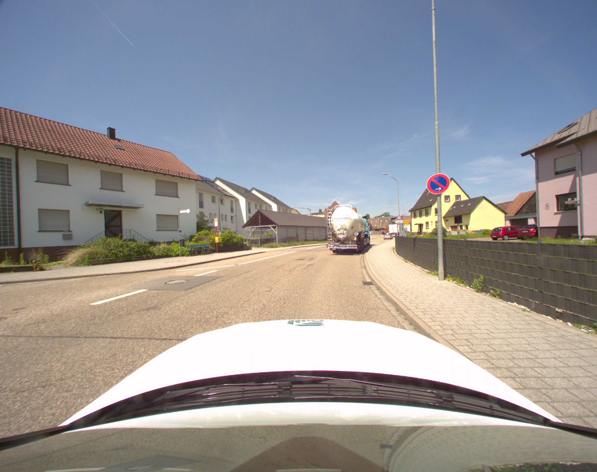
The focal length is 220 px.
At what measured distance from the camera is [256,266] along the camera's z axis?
37.7 ft

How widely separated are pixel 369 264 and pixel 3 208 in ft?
62.7

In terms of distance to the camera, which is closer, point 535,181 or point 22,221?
point 22,221

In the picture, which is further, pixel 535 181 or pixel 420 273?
pixel 535 181

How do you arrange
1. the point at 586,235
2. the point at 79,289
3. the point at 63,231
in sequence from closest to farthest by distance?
the point at 79,289 → the point at 63,231 → the point at 586,235

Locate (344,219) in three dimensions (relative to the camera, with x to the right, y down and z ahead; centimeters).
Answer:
(315, -113, 1677)

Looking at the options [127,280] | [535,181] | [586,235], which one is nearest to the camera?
[127,280]

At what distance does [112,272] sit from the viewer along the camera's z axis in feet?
30.9

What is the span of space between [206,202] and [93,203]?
20.0 m

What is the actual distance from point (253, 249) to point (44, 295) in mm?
17692

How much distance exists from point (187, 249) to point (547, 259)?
57.0 ft

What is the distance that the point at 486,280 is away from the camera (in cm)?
505

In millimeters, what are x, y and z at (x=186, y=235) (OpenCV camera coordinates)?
(-10098, 50, 19424)

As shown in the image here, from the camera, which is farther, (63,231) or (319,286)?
(63,231)

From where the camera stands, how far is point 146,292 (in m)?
6.14

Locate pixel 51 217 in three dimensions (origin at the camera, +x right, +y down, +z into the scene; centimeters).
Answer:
(-1478, -99, 1312)

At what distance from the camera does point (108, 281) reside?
800 centimetres

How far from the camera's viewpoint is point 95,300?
5.47 metres

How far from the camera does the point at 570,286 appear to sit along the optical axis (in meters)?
3.30

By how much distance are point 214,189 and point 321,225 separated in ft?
62.5

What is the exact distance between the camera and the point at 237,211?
41290 mm

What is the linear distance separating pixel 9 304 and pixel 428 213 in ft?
192

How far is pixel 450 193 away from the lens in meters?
48.4
